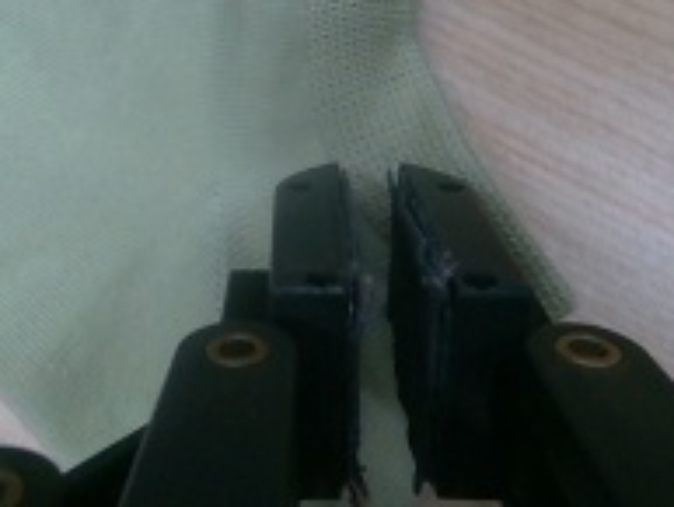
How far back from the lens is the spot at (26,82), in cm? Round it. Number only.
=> 11
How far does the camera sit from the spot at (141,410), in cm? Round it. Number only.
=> 9
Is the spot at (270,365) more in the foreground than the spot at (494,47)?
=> Yes.
